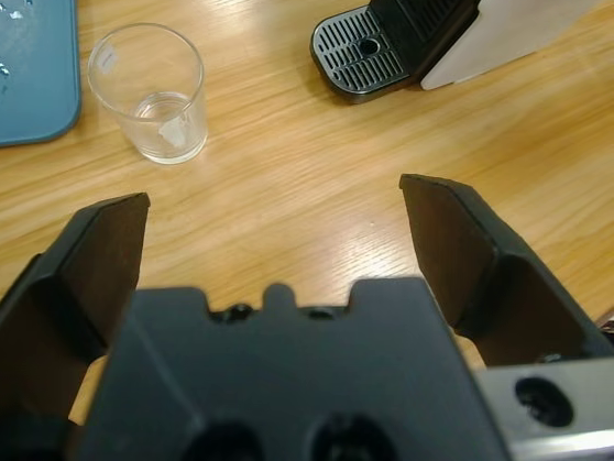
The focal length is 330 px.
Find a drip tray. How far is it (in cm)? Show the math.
Location: (355, 56)
Edges: (333, 17), (377, 94)
Size in the image = sqrt((377 - 333)^2 + (94 - 17)^2) = 89 px
Actual size ≈ 8.6 cm
Distance from the camera = focal length * actual size / size in the image = 330 * 8.6 / 89 = 31.9 cm
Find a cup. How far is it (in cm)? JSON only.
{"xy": [145, 69], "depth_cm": 26.8}
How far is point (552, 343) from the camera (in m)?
0.063
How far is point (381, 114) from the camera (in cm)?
32.1
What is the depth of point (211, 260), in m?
0.272
